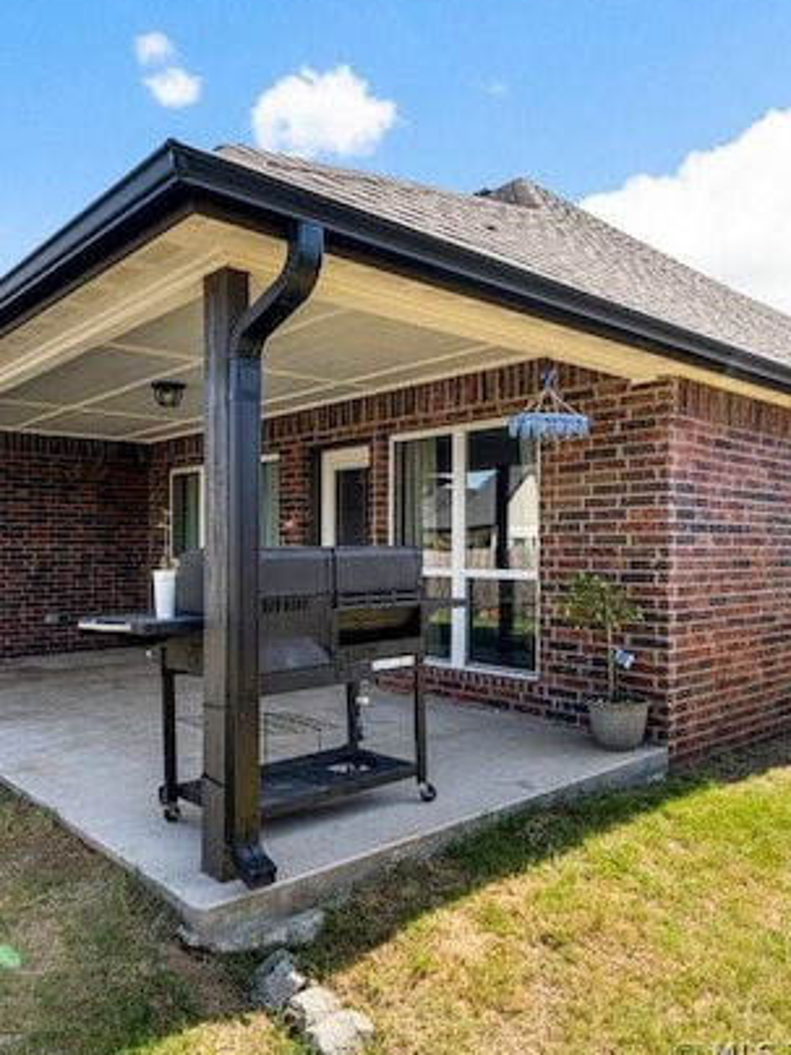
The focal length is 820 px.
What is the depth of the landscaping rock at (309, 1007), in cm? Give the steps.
Edges: (288, 1023), (336, 996)
Actual size ≈ 17.7 cm
Size in pixels = sqrt((336 - 288)^2 + (1023 - 996)^2) = 55 px
Depth = focal length * actual size / size in pixels = 820 * 17.7 / 55 = 263.9 cm
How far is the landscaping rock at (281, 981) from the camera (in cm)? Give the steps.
Edges: (256, 1001), (298, 962)
Actual size ≈ 19.4 cm
Size in pixels = sqrt((298 - 256)^2 + (1001 - 962)^2) = 57 px
Depth = focal length * actual size / size in pixels = 820 * 19.4 / 57 = 279.1 cm
